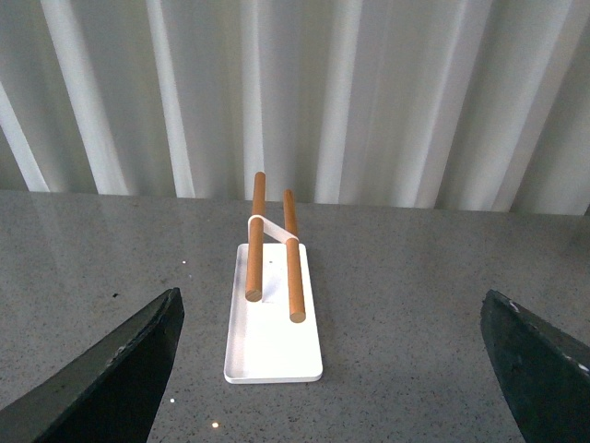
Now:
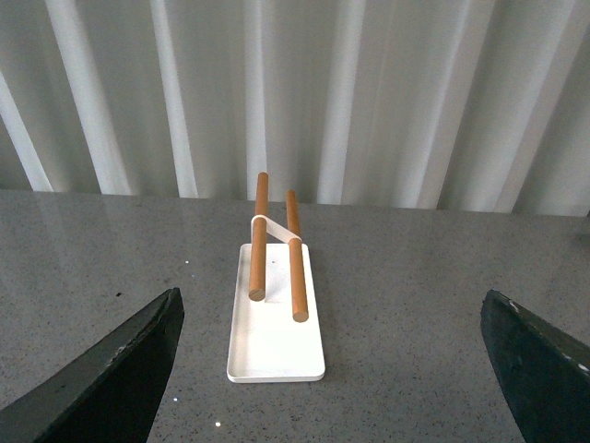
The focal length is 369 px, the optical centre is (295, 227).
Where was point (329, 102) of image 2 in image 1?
[326, 102]
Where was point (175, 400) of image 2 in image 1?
[172, 401]
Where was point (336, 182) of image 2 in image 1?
[333, 181]
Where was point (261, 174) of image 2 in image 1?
[258, 174]
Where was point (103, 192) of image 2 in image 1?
[100, 192]
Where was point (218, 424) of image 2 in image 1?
[215, 425]
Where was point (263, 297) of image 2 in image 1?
[260, 298]
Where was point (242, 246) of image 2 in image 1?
[240, 246]
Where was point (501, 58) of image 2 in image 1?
[498, 57]
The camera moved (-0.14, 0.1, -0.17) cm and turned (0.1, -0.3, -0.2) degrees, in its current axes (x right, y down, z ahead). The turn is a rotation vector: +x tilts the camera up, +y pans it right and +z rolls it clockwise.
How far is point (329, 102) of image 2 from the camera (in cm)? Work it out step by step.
Same point in image 1: (326, 102)
Lens distortion: small
Corrected for the turn = (326, 102) rotated by (-0.1, 0.3, 0.2) degrees = (328, 103)
Disparity in x = 328 - 329 = -1 px, too small to triangulate
Depth by eye ~ 64.3 cm
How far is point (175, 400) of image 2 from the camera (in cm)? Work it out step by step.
Same point in image 1: (172, 401)
Lens distortion: small
Corrected for the turn = (172, 401) rotated by (-0.1, 0.3, 0.2) degrees = (173, 401)
Disparity in x = 173 - 175 = -2 px, too small to triangulate
Depth by eye ~ 36.4 cm
